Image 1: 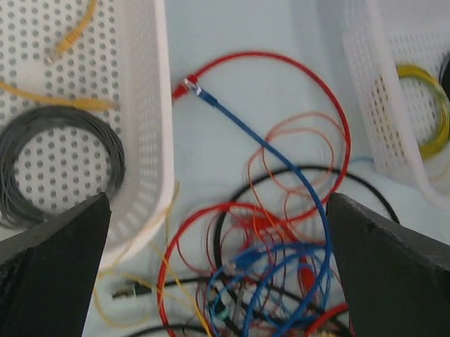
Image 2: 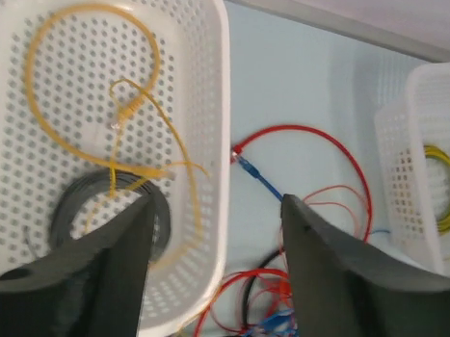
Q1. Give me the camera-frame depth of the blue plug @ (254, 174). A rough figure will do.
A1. 0.44 m.

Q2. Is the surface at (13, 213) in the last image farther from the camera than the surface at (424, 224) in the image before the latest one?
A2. No.

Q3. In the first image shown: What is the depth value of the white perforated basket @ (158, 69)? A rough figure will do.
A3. 0.32 m.

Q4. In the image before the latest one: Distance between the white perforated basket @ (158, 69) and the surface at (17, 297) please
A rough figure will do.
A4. 0.26 m.

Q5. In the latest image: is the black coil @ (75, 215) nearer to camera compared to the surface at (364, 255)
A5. No.

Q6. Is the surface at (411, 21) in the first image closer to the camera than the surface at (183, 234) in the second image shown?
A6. No.

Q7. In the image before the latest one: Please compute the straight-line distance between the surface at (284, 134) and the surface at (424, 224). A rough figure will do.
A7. 0.23 m.

